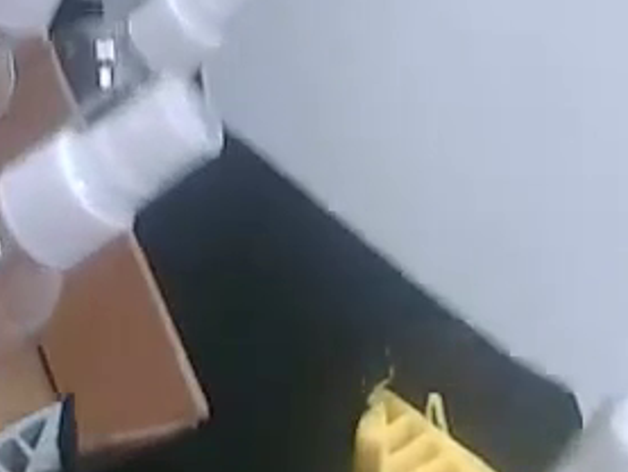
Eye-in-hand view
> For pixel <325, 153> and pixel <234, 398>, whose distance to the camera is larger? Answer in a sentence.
Depth comparison of pixel <325, 153> and pixel <234, 398>: the farther is pixel <325, 153>.
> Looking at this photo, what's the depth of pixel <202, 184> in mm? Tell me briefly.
By my estimate, pixel <202, 184> is 547 mm from the camera.
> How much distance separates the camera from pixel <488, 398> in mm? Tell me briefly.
The depth of pixel <488, 398> is 712 mm.
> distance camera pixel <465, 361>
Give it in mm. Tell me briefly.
Along the camera's viewing axis, pixel <465, 361> is 720 mm out.
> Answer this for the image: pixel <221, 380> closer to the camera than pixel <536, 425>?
Yes
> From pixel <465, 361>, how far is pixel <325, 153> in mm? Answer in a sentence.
The direct distance between pixel <465, 361> and pixel <325, 153> works out to 177 mm.
